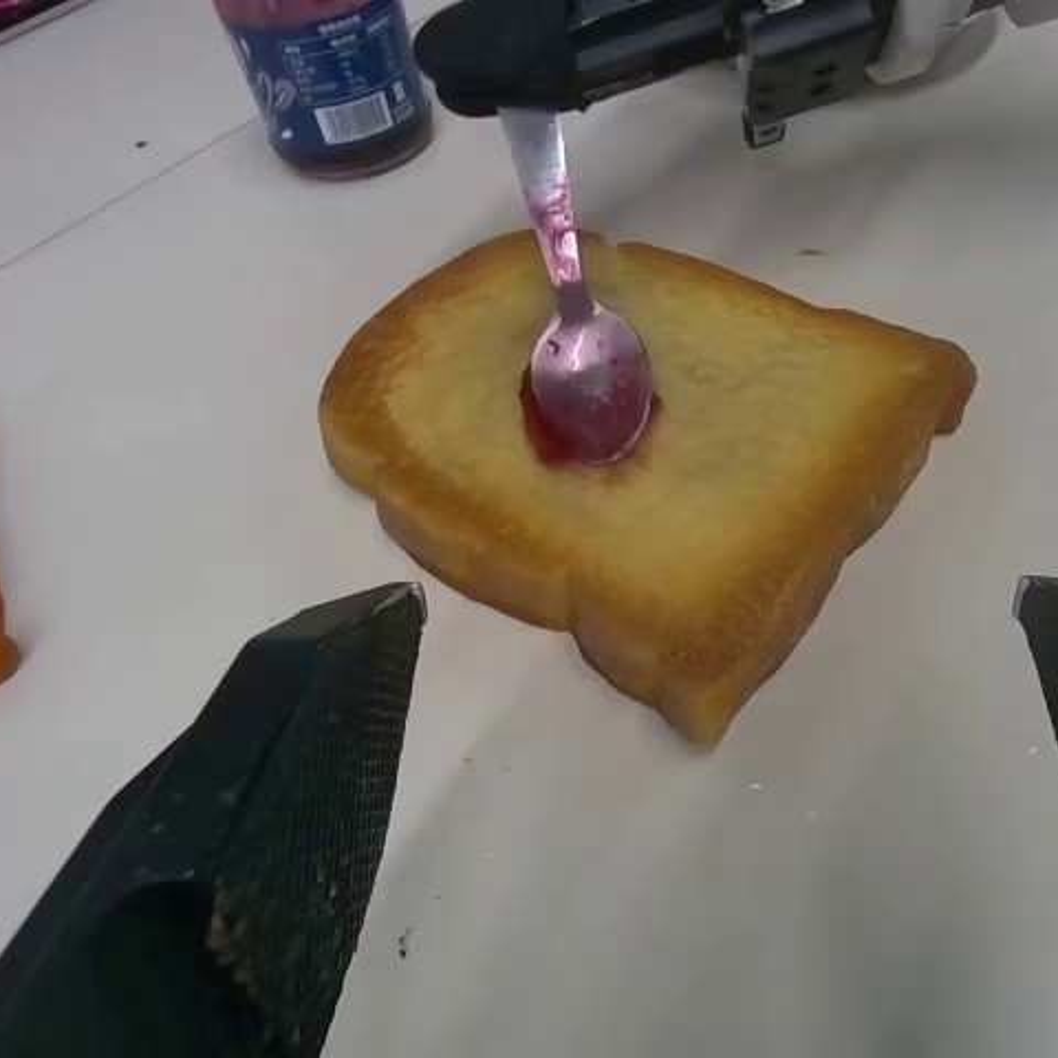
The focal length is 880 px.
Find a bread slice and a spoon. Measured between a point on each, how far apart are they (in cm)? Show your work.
Bread slice: at (688, 556), depth ≈ 17.3 cm
Spoon: at (591, 373), depth ≈ 18.8 cm
Gap across the image ≈ 4.4 cm
Depth gap = 18.8 - 17.3 = 1.5 cm
Straight-line distance = √(gap across the image² + depth gap²) = √(4.4² + 1.5²) = 4.6 cm
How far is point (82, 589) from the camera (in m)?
0.207
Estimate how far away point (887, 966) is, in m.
0.148
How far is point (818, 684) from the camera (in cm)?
18.2
